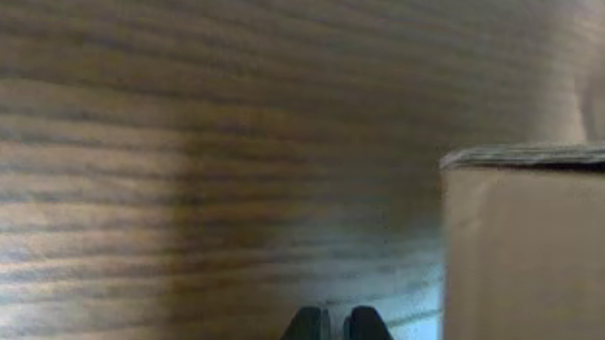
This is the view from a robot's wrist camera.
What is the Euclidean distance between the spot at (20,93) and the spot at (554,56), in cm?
~23.0cm.

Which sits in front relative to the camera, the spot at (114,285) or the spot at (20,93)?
The spot at (20,93).

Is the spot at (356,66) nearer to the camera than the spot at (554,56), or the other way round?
The spot at (356,66).

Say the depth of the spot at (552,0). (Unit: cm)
~26.0cm.

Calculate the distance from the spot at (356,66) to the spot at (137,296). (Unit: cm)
~8.7cm.

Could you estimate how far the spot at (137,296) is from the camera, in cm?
~14.7cm.

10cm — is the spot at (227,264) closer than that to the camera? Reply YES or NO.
NO.

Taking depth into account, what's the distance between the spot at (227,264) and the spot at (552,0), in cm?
~18.6cm.

